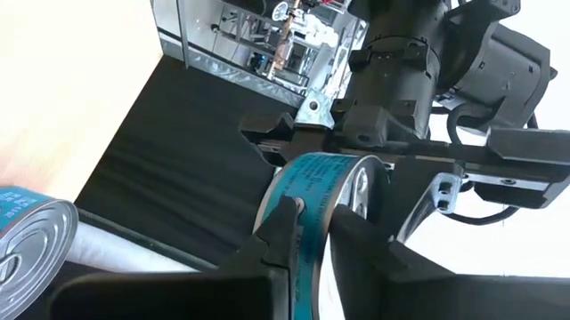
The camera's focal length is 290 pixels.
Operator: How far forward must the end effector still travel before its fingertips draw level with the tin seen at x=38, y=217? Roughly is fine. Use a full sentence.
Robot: For the fingertips to be even with the tin seen at x=38, y=217, the arm must advance 6 centimeters.
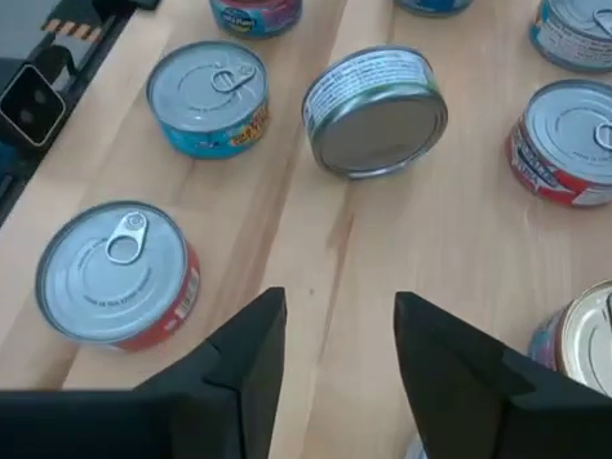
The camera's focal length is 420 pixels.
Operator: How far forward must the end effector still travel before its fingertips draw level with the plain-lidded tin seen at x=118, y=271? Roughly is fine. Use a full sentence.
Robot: For the fingertips to be even with the plain-lidded tin seen at x=118, y=271, the arm must advance 12 centimeters.
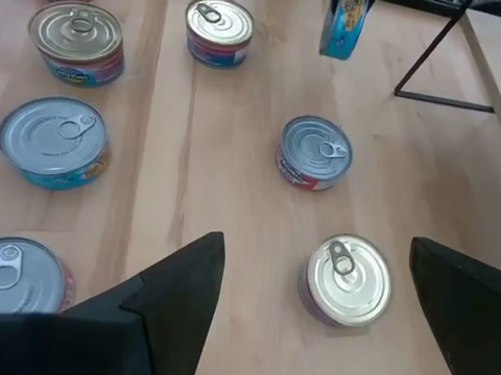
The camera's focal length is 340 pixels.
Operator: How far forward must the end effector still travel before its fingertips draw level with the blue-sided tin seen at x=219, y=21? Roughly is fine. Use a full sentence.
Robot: For the fingertips to be even with the blue-sided tin seen at x=219, y=21, the arm must advance 36 centimeters.
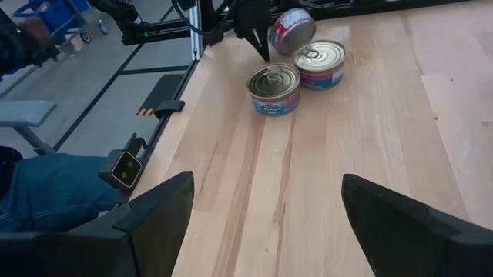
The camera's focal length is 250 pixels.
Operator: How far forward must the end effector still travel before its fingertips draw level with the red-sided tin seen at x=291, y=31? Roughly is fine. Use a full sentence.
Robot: For the fingertips to be even with the red-sided tin seen at x=291, y=31, the arm must advance 36 centimeters.
